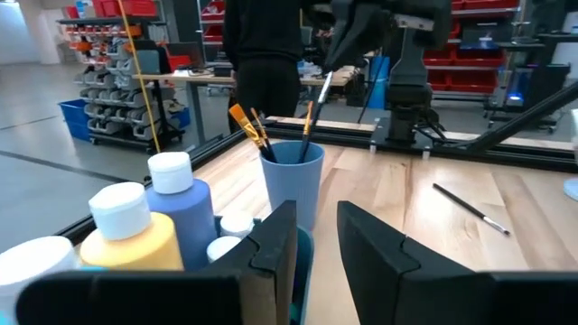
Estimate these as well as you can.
Is the pixel column number of the blue bottle at (177, 193) higher than that of the image's centre column?
no
If the arm must approach the blue bottle at (177, 193) from the side without crossing over the cup in the image, should it come from the right or left?
left
A time-of-flight sensor at the camera times light round trips. Which gives the longer round trip: the blue bottle at (177, 193) or the cup?
the cup
